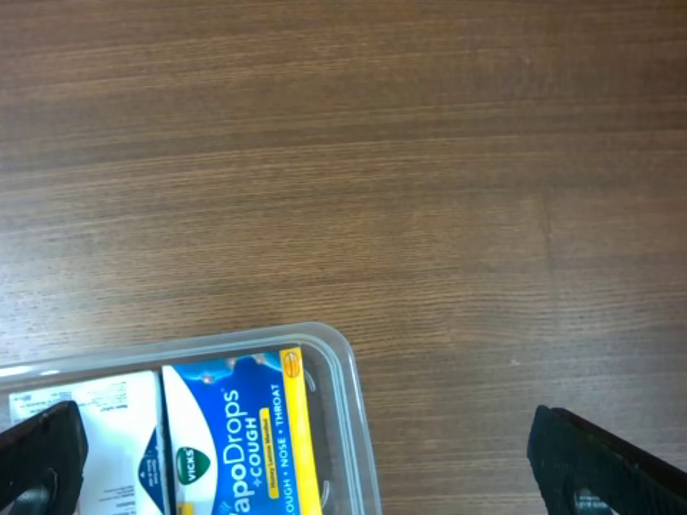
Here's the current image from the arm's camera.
Measure the straight-line distance from pixel (405, 145) to pixel (292, 448). Measure in millimetres. No need to be exact. Number only.

217

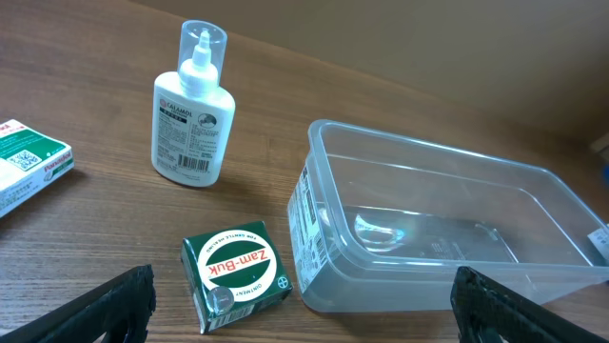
Measure the straight-line distance from pixel (181, 102) to pixel (217, 158). Measure in millimetres. No need to be exact. Number only.

60

